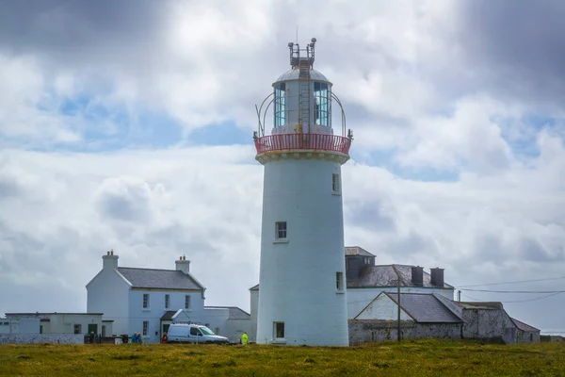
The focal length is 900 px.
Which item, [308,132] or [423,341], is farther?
[423,341]

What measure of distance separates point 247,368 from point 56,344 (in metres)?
18.7

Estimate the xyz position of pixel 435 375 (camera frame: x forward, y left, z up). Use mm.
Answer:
(31703, -5380, -6572)

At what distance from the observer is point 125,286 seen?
73.4 m

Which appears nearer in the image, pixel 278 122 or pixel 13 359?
pixel 13 359

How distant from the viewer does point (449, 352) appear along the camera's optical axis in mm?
45281

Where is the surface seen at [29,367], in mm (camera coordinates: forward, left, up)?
(32719, 9175, -6475)

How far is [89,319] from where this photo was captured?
64.9 meters

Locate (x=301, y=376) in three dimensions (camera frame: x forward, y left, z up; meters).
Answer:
(31.02, -0.66, -6.46)

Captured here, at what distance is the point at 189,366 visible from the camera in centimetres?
3400

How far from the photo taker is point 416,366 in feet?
116

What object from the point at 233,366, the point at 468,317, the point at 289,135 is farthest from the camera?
the point at 468,317

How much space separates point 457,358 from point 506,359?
2144 millimetres

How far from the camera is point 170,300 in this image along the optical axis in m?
77.0

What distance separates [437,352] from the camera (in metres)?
45.5

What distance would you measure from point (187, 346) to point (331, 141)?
13.5 metres

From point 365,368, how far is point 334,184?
41.9 ft

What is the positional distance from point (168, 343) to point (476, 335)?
84.8ft

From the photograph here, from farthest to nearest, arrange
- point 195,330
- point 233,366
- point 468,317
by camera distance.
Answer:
point 468,317 > point 195,330 > point 233,366

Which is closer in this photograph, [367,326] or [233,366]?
[233,366]

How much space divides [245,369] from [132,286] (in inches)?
1660

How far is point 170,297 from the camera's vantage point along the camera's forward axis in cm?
7700

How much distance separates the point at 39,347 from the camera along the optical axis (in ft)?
144
